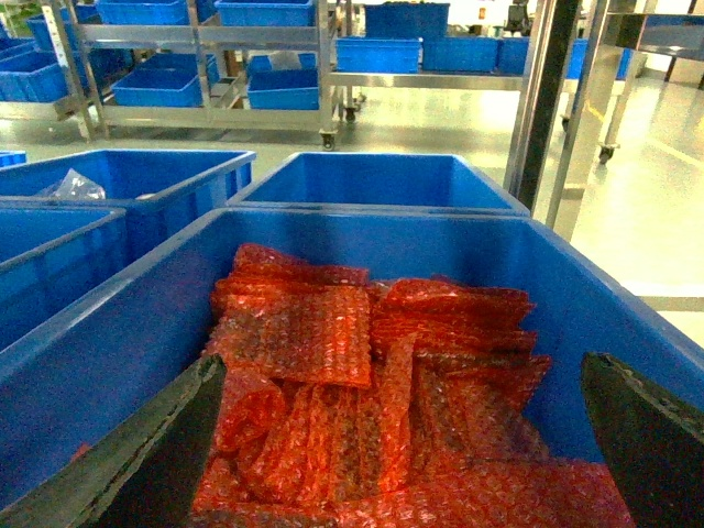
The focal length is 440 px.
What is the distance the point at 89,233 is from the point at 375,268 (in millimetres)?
291

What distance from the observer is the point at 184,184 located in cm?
61.2

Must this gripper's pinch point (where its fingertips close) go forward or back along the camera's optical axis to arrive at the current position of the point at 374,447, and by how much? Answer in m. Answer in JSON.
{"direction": "forward", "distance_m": 0.175}

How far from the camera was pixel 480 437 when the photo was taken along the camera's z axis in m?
0.317

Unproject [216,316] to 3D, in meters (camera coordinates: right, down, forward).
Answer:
(-0.140, 0.041, 0.431)

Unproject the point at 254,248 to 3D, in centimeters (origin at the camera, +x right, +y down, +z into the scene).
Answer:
(-10.8, -2.7, 45.4)

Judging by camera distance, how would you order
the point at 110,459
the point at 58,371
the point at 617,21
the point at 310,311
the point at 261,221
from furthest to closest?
1. the point at 617,21
2. the point at 261,221
3. the point at 310,311
4. the point at 58,371
5. the point at 110,459

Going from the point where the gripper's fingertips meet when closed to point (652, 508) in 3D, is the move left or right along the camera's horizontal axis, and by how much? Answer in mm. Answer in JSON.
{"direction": "right", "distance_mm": 45}

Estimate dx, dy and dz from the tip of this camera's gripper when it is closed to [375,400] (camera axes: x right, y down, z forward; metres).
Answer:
(0.002, 0.068, 0.216)

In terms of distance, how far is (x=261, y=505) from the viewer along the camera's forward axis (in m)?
0.225

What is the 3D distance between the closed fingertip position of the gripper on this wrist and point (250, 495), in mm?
181

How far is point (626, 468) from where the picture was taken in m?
0.087

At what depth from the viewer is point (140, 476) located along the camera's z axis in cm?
6.8

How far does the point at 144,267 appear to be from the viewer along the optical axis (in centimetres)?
31.8

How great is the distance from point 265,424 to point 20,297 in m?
0.227

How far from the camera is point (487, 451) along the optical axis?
0.307m

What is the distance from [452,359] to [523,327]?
8.5 cm

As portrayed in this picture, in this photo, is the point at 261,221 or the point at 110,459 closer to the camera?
the point at 110,459

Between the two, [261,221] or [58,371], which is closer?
[58,371]

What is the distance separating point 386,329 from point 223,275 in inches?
7.33

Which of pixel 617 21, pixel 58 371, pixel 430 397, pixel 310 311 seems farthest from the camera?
pixel 617 21

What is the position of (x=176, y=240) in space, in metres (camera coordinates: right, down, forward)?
(-0.157, -0.029, 0.380)

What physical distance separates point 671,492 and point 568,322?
11.47 inches

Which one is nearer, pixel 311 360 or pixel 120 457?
pixel 120 457

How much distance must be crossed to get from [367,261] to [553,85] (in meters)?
0.437

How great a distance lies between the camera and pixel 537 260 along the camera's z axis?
0.422m

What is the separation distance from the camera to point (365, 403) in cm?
31.5
